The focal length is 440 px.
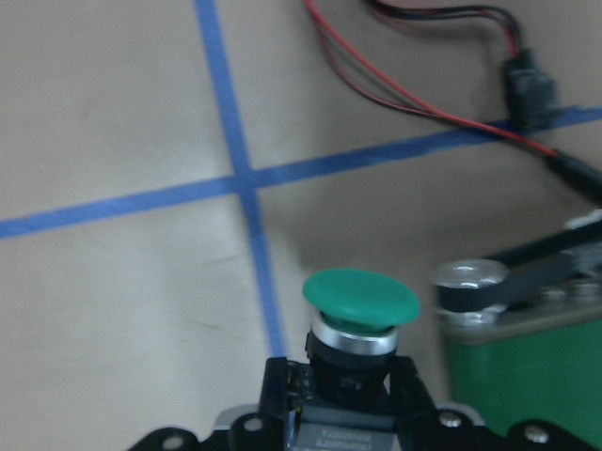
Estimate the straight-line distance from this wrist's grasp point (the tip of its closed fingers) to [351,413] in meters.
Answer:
0.023

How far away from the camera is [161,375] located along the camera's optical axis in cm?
25.8

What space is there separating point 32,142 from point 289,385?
18.5cm

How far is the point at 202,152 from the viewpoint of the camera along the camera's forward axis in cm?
22.8

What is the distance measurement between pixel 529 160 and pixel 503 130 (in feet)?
0.073

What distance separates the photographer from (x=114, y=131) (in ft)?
0.737

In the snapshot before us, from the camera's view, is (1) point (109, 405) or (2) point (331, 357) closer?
(2) point (331, 357)

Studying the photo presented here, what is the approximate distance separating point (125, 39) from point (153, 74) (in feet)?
0.068

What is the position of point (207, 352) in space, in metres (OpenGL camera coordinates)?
(-0.056, -0.073, -0.255)

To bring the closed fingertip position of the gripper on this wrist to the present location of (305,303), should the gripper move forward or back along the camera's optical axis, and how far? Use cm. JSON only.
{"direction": "forward", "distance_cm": 8.9}

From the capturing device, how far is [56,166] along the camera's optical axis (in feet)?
0.749

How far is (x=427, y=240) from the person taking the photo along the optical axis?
0.794 ft

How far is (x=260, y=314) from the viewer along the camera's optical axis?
0.820ft

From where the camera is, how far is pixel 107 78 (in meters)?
0.219

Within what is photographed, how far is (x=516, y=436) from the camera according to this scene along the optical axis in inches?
4.06

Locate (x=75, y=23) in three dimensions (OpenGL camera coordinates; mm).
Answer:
(-111, 99, -212)

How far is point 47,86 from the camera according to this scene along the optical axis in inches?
8.62

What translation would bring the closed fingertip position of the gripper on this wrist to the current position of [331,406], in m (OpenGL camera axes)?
(-0.004, 0.001, 0.022)

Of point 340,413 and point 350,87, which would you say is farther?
point 350,87

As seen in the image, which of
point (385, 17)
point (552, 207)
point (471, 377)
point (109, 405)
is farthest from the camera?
point (109, 405)

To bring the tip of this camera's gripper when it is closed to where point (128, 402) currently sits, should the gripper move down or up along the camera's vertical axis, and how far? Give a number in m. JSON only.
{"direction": "down", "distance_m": 0.048}

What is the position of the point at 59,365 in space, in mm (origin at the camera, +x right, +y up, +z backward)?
(-143, -81, -255)

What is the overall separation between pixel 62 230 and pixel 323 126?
0.151m

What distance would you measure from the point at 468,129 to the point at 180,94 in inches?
5.92

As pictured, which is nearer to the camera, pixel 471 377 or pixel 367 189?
pixel 471 377

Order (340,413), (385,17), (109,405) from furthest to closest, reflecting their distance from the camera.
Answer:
(109,405) > (385,17) > (340,413)

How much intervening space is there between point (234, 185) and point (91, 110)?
8.1 cm
